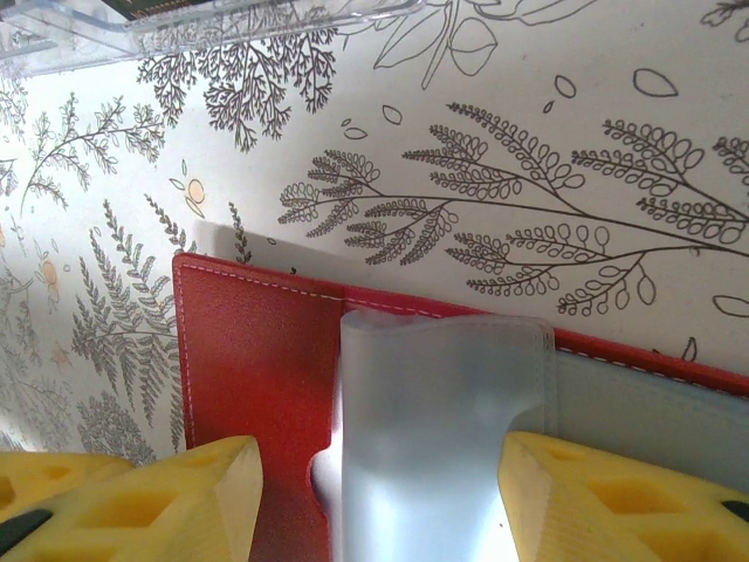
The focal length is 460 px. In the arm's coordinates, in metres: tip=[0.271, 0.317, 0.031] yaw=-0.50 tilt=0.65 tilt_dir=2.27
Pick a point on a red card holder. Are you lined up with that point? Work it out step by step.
Red card holder: at (259, 330)
Going straight down, the gripper lands at: (407, 434)
Error right in the image ≈ -0.049 m
Error up in the image ≈ 0.014 m
Image right, in the arm's axes = (cos(yaw), sin(yaw)) = (cos(-0.50), sin(-0.50)) = (0.878, -0.479)
Image up, in the arm's axes = (-sin(yaw), cos(yaw)) = (0.479, 0.878)
Move = error right * image right + error up * image up = -0.049 * (0.878, -0.479) + 0.014 * (0.479, 0.878) = (-0.036, 0.036) m
New position = tip + move = (0.271, 0.317) + (-0.036, 0.036) = (0.235, 0.353) m
Length of the move = sqrt((-0.036)^2 + 0.036^2) = 0.051 m
Lined up (within 0.02 m)? 0.051 >= 0.02, so no
